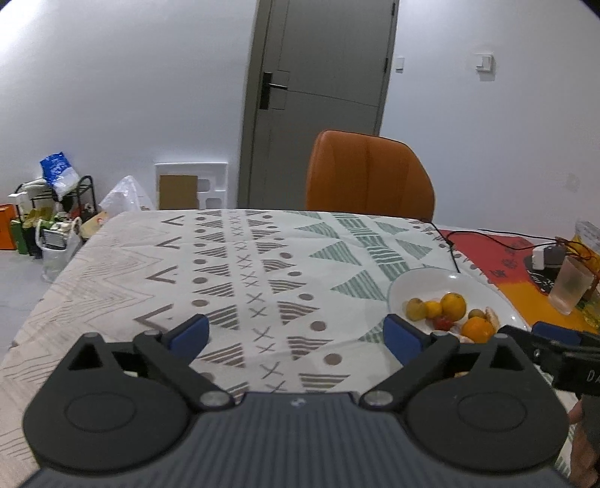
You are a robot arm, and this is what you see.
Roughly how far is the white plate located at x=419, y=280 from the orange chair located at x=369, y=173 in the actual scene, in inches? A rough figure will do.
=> 23 in.
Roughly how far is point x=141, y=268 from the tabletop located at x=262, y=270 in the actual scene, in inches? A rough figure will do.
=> 6 in.
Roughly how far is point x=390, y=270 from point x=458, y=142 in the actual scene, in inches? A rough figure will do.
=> 39 in.
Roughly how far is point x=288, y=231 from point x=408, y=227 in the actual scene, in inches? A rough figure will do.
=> 11 in.
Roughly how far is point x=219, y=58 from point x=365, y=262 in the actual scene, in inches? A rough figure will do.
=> 59 in.
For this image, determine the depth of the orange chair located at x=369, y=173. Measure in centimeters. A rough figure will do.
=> 84 cm.
